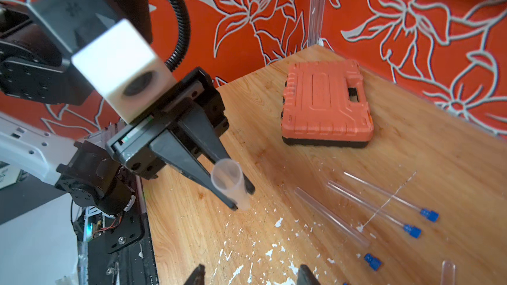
The test tube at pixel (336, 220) is, relative to the gripper in this image, on the right.
The blue stopper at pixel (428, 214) sits, compared with the test tube, to the right in the photo.
